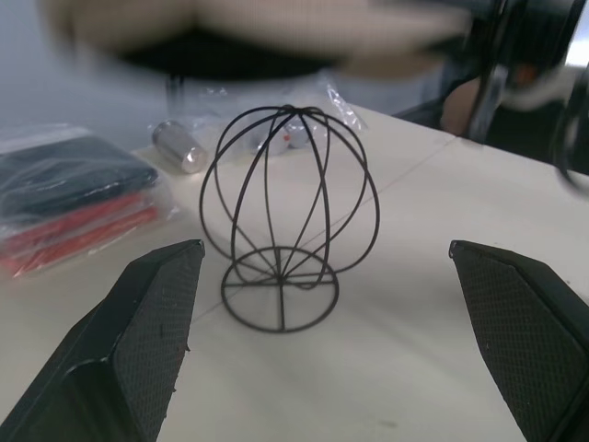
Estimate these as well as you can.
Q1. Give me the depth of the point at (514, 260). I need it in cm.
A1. 7.6 centimetres or so.

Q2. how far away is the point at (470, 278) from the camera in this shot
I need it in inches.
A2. It's about 3.7 inches away.

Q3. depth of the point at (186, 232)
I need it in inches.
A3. Roughly 18.5 inches from the viewpoint.

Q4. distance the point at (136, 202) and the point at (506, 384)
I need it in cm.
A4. Approximately 48.2 centimetres.

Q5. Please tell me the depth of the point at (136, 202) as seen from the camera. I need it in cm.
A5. I'd say 48.1 centimetres.

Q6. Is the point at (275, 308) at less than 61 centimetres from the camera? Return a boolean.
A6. true

